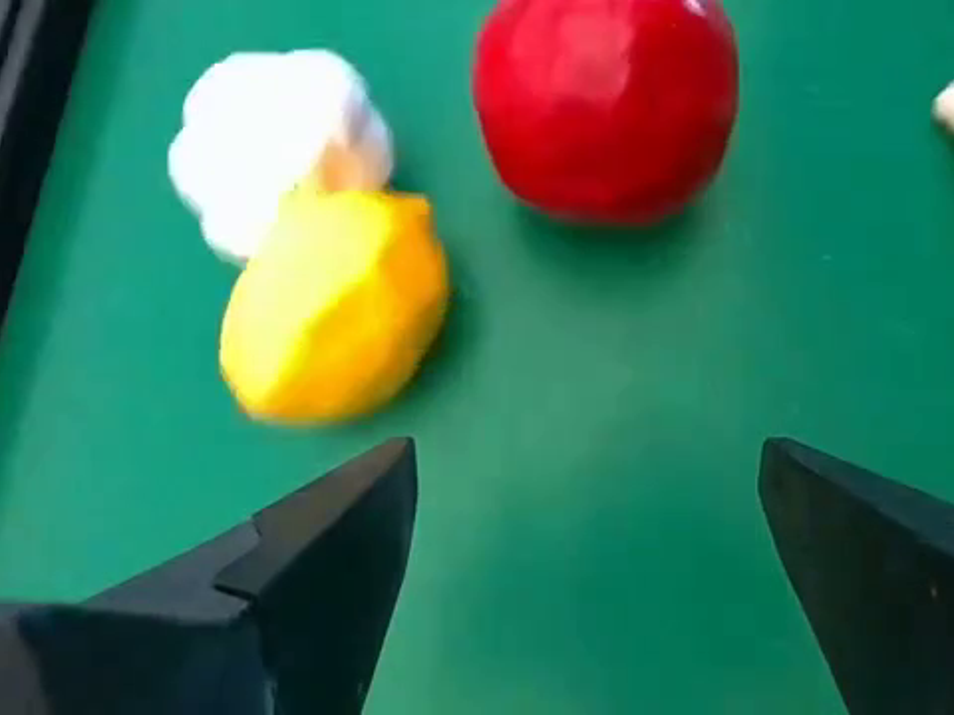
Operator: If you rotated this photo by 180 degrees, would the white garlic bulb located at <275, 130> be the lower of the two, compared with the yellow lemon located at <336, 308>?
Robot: yes
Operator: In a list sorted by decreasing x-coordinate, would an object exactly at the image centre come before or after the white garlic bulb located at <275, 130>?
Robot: before
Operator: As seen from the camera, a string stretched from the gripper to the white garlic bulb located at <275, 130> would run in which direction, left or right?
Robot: left
